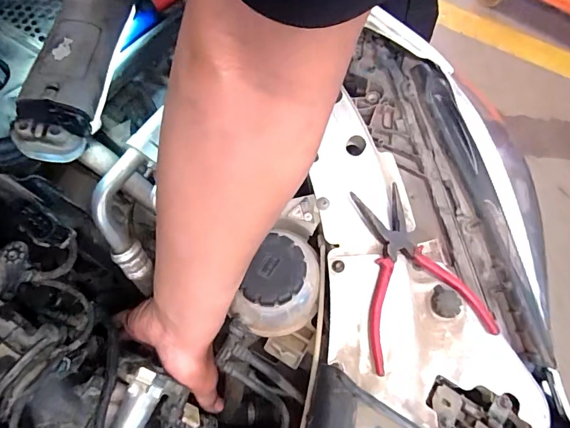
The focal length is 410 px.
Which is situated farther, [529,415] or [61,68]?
[529,415]

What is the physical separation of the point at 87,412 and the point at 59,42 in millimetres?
331

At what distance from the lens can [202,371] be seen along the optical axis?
396 mm

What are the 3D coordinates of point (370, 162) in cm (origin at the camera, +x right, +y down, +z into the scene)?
(9.2, -5.6, 44.0)

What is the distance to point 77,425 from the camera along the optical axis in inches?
14.67

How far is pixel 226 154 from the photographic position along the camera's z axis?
0.819 ft

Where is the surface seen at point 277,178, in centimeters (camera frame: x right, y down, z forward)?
(-0.5, -2.3, 25.8)

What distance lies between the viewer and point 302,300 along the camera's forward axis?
390 millimetres

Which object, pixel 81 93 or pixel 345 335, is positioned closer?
pixel 81 93

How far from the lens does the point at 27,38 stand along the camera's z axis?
0.37 metres

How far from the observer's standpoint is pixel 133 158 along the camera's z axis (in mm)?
373

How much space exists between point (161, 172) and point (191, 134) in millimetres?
54

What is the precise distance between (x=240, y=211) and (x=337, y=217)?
171mm

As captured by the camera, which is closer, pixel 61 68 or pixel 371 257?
pixel 61 68

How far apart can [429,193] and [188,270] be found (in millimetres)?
286

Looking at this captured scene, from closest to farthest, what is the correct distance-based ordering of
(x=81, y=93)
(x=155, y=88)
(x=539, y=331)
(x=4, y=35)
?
1. (x=81, y=93)
2. (x=4, y=35)
3. (x=539, y=331)
4. (x=155, y=88)

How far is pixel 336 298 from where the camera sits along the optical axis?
0.39 meters

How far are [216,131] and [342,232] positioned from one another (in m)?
0.20

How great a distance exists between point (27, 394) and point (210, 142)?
1.002ft

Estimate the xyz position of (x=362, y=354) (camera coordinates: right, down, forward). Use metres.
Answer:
(0.070, 0.127, 0.370)

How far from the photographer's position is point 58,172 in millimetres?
426

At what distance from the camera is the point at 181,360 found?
0.38 metres

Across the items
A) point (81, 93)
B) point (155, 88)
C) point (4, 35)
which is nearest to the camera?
point (81, 93)
